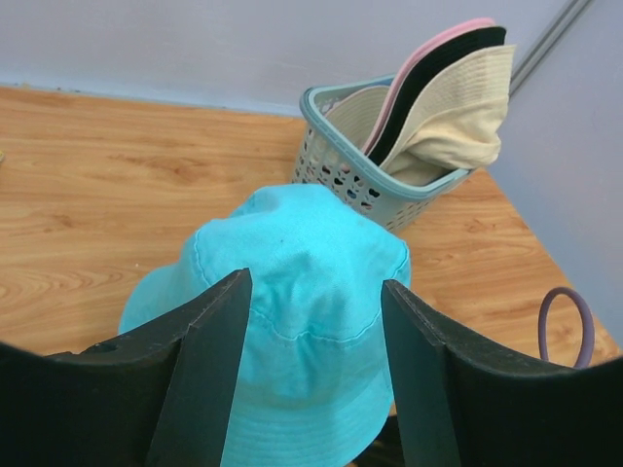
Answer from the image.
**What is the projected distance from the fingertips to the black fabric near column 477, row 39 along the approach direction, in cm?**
36 centimetres

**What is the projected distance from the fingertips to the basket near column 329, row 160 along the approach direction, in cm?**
28 centimetres

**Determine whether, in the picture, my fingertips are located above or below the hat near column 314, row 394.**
above

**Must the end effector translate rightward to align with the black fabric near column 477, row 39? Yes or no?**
yes

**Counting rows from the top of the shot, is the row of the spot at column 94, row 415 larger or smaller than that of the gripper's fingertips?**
larger

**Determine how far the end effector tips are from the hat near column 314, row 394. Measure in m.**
0.12 metres

